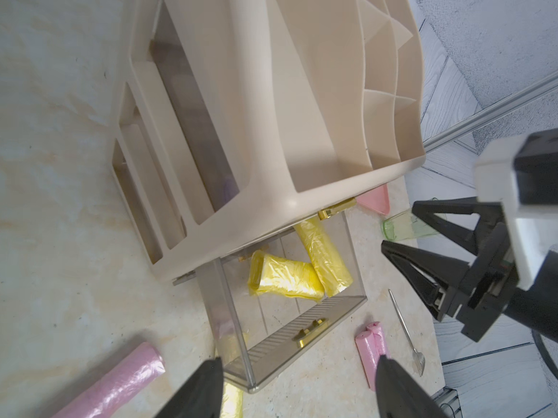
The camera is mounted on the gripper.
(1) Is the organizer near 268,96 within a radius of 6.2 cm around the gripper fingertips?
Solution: no
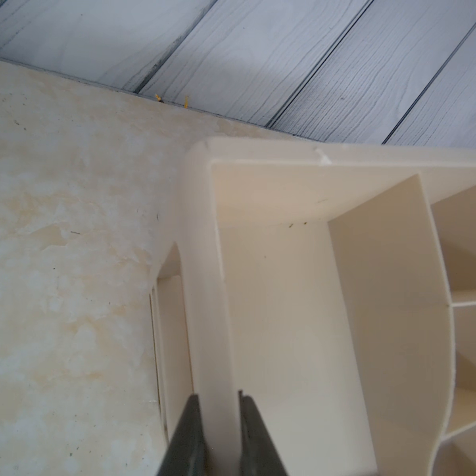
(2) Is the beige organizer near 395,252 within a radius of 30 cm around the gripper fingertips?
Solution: yes
